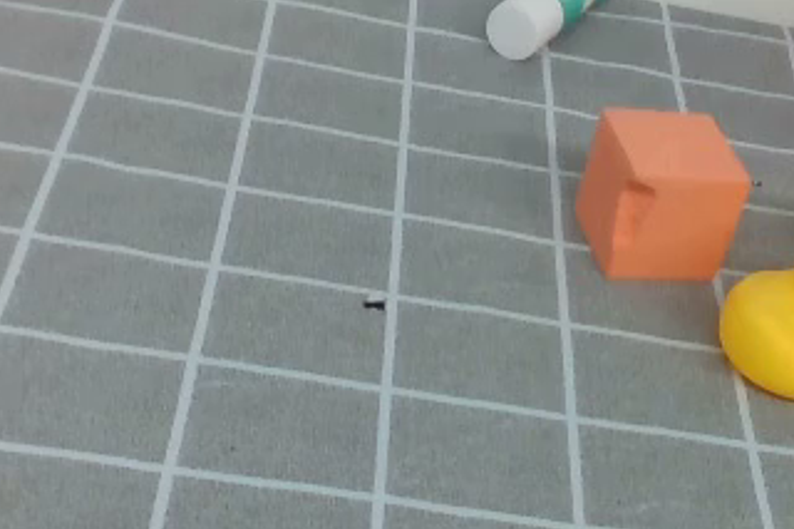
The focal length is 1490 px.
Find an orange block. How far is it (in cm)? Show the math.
Position in the image: (663, 189)
Opposite edges: (579, 191), (745, 199)
Size in pixels = sqrt((745 - 579)^2 + (199 - 191)^2) = 166 px
True size: about 5.2 cm
Depth = focal length * true size / size in pixels = 1490 * 5.2 / 166 = 46.7 cm
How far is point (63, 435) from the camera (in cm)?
35.4
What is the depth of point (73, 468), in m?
0.35
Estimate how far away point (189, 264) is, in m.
0.41
